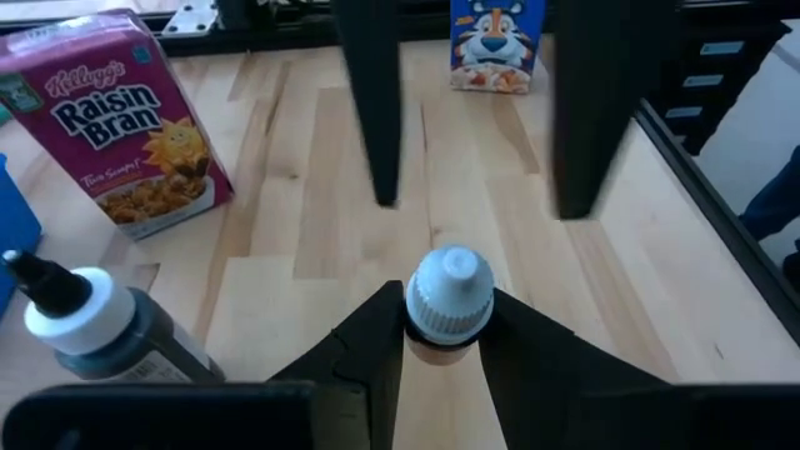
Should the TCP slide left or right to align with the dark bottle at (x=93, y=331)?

left

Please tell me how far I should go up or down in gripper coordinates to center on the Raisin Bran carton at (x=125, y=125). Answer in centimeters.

up 3.3

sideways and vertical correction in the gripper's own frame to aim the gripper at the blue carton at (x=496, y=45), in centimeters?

right 6.7 and up 8.4

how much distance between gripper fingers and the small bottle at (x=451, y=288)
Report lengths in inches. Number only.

1.3

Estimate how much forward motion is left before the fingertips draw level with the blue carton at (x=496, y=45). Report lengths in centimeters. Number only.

27.1

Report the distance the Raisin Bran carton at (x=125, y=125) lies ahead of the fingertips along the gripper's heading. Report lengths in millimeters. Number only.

133

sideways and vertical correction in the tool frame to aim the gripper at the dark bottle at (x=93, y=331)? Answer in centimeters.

left 11.3 and down 2.2

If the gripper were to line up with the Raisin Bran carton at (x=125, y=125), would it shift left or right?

left

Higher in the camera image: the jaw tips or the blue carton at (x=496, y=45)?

the blue carton at (x=496, y=45)

